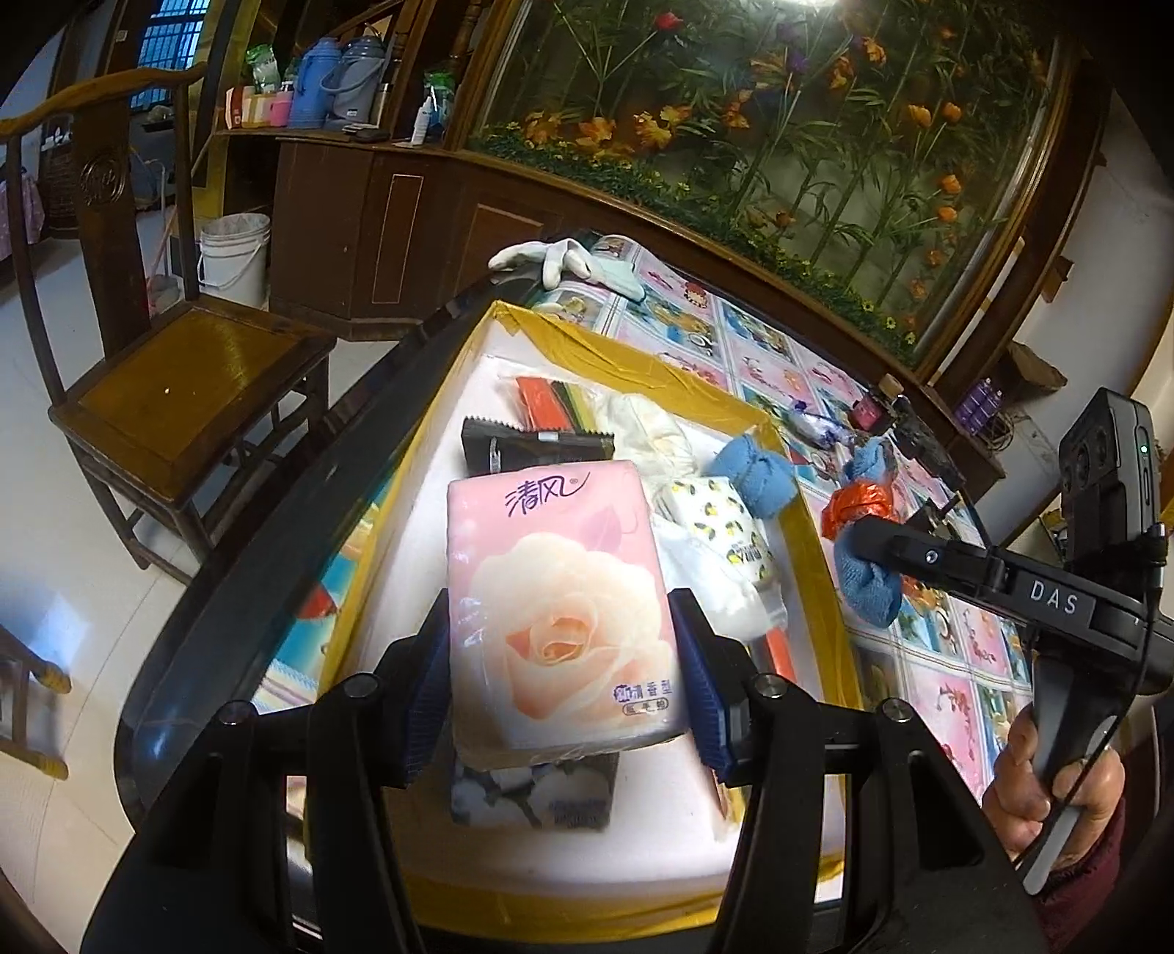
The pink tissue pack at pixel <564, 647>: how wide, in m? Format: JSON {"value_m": 0.051}
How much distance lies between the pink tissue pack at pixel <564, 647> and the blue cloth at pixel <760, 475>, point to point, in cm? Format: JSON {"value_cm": 21.7}
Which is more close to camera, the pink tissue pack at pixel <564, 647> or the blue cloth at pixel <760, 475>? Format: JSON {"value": "pink tissue pack"}
